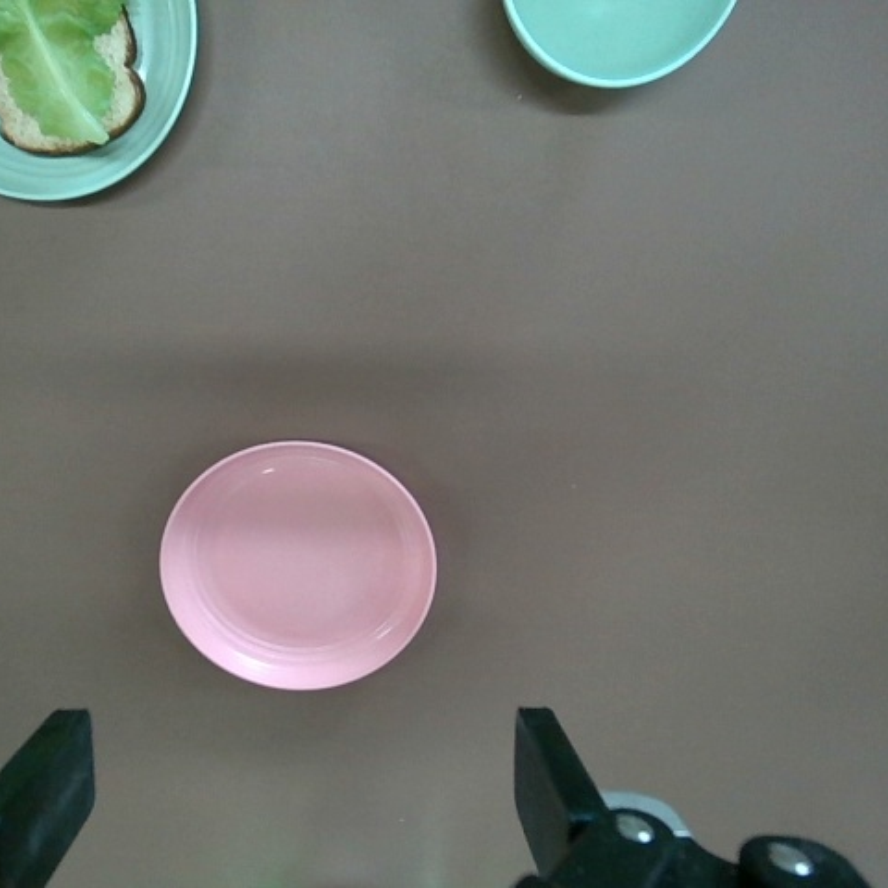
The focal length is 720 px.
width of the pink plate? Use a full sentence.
The real-world width of the pink plate is close to 19.8 centimetres.
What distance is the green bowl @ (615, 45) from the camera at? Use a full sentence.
The distance between the camera and the green bowl @ (615, 45) comes out to 41.9 centimetres.
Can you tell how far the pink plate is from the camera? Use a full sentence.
The camera sees the pink plate at a depth of 53.6 centimetres.
